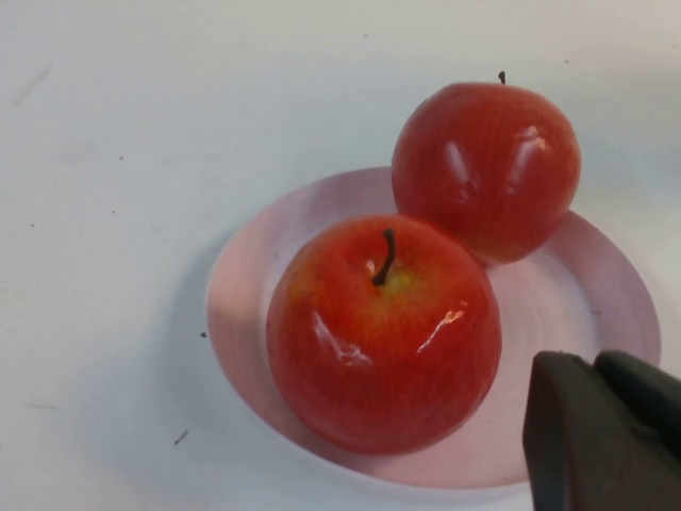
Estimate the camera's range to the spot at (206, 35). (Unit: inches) It's roughly 20.0 inches from the lens.
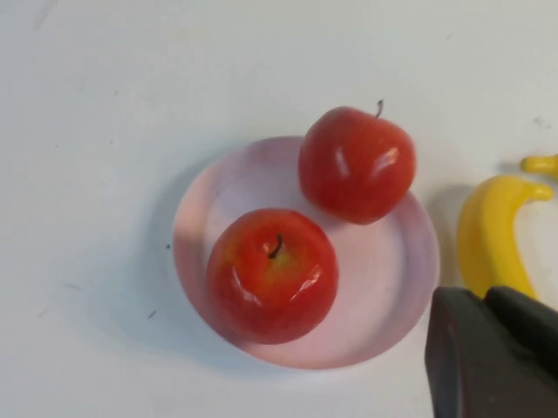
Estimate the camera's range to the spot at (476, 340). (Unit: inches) It's roughly 3.4 inches from the lens.
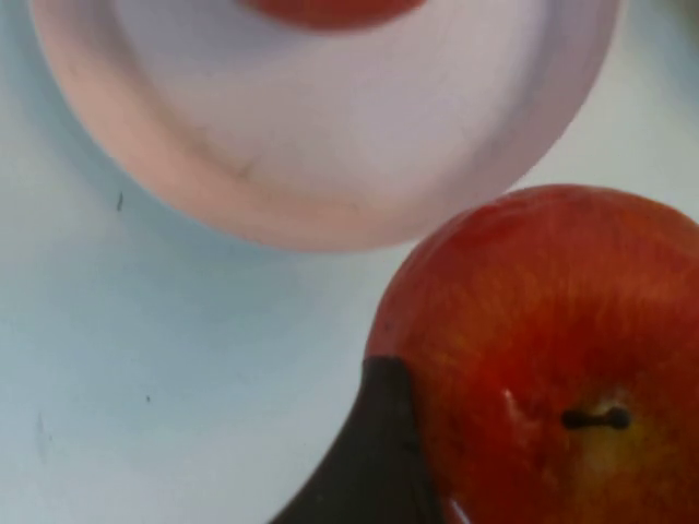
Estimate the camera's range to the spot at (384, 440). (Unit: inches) It's roughly 3.3 inches from the lens.
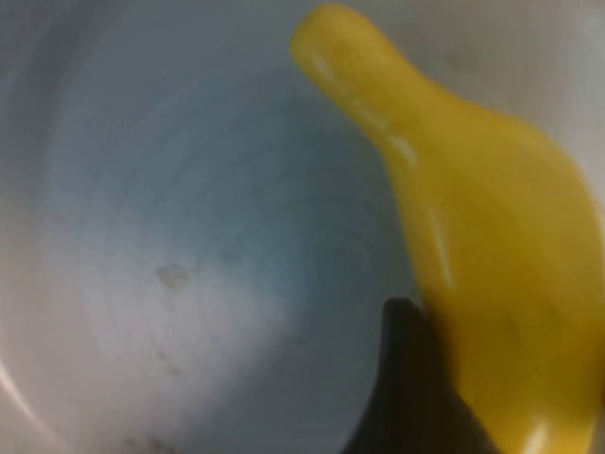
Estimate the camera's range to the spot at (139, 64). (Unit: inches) It's roughly 5.1 inches from the lens.
